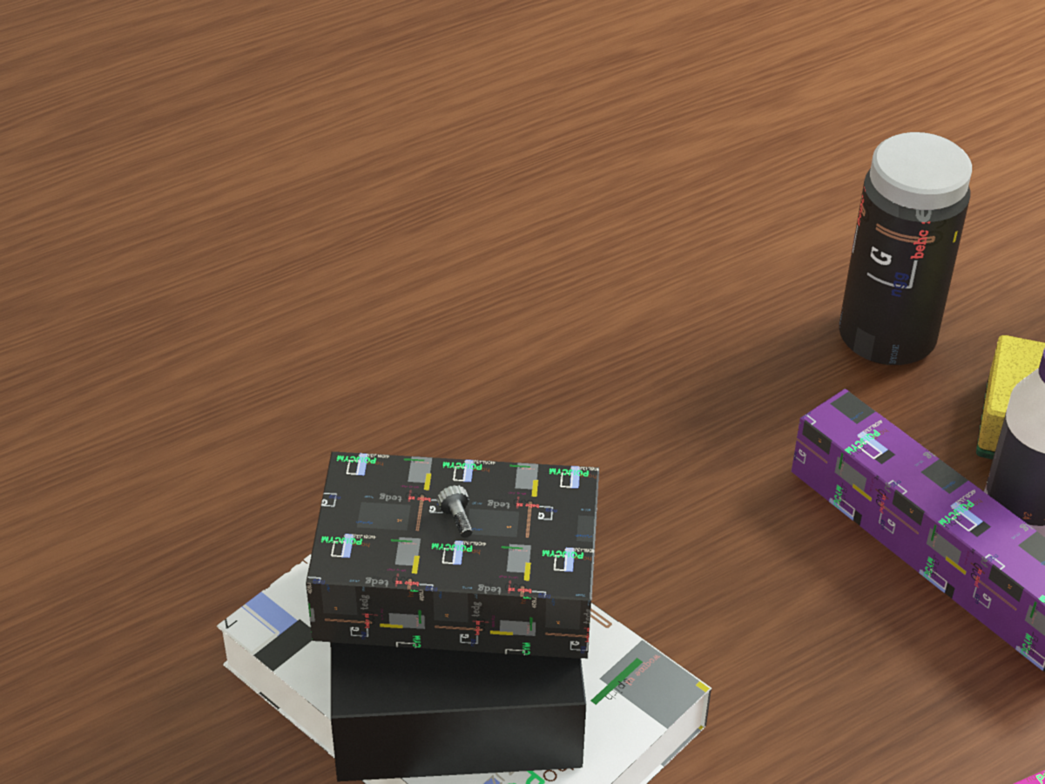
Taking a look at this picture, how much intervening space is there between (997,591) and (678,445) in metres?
0.208

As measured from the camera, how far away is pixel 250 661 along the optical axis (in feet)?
3.173

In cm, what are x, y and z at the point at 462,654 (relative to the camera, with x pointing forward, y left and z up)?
(89.1, 2.8, -12.4)

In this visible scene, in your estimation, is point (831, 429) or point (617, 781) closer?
point (617, 781)

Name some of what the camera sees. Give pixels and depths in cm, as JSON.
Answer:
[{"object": "box", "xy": [446, 577], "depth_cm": 86.7}]

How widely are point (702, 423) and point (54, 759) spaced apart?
16.35 inches

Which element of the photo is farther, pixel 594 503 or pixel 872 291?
pixel 872 291

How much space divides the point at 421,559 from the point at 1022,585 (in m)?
0.322

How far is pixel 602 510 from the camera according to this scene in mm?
1071

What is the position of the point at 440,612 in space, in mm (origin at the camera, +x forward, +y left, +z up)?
(873, 38, -102)

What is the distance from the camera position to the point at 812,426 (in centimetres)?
105.6

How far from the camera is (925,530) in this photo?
1.018 m

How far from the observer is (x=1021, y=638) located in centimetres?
99.5

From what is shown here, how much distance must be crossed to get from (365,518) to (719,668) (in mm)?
222

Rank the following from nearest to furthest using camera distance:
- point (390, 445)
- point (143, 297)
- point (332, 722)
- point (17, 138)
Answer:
point (332, 722), point (390, 445), point (143, 297), point (17, 138)

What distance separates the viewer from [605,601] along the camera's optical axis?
1025 mm

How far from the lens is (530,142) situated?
130.9 cm

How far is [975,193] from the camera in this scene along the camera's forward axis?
127.5cm
